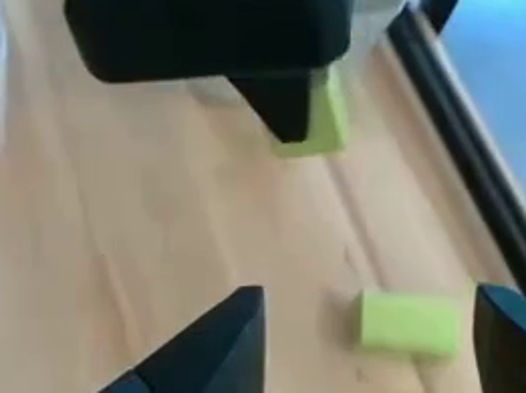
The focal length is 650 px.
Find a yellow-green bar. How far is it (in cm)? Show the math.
Location: (408, 319)
Opposite edges: (406, 356), (410, 296)
Size in pixels = sqrt((410 - 406)**2 + (356 - 296)**2) = 60 px
True size ~ 3.5 cm
Distance = focal length * true size / size in pixels = 650 * 3.5 / 60 = 37.9 cm
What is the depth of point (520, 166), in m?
1.700
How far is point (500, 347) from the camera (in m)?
0.092
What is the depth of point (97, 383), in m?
0.328
